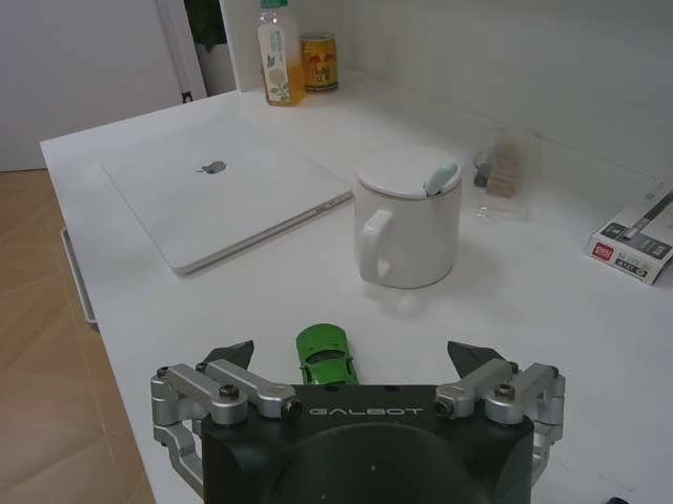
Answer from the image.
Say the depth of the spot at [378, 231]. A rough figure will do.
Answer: That's 0.29 metres.
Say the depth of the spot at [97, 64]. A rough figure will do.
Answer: That's 1.84 metres.
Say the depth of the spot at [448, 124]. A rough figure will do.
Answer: That's 0.59 metres.
